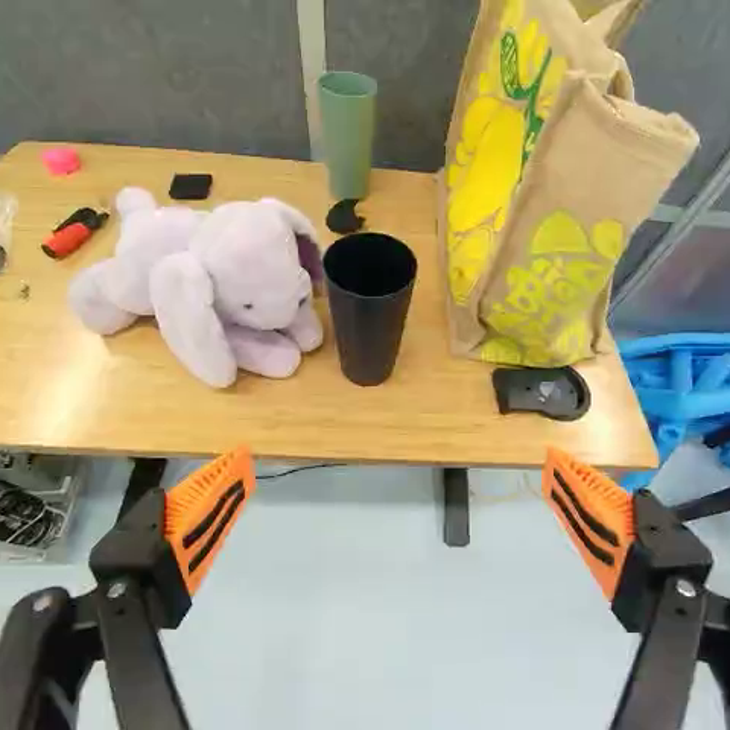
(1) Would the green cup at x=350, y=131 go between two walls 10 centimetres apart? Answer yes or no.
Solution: yes
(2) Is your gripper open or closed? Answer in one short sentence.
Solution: My gripper is open, with its two fingers wide apart.
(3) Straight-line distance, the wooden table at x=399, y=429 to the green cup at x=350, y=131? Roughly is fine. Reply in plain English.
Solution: Taking depth into account, the wooden table at x=399, y=429 and the green cup at x=350, y=131 are 46 centimetres apart.
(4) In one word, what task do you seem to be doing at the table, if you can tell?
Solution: Unclear
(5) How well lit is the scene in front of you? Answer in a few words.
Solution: Brightly and evenly lit.
